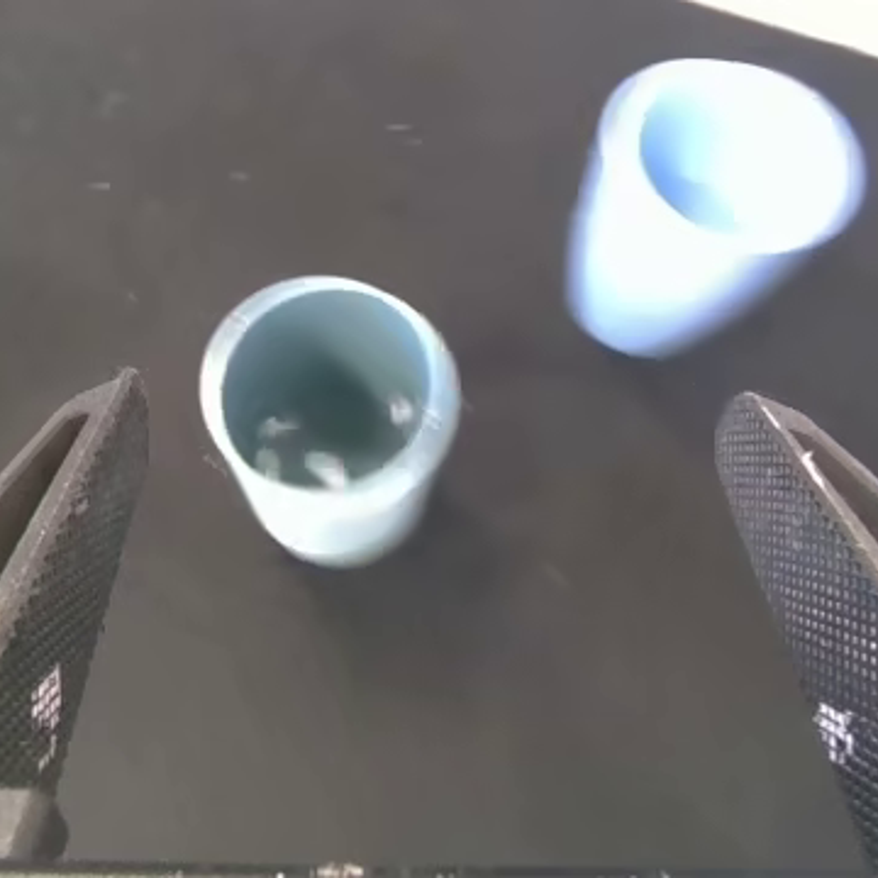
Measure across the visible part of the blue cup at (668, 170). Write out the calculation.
Physical size ≈ 8.7 cm
Endpoints: (610, 101), (769, 289)
Apparent size = √((769 - 610)² + (289 - 101)²) = 246 px
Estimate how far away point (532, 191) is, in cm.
38.4
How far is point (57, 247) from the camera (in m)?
0.366
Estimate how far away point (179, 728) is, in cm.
29.6
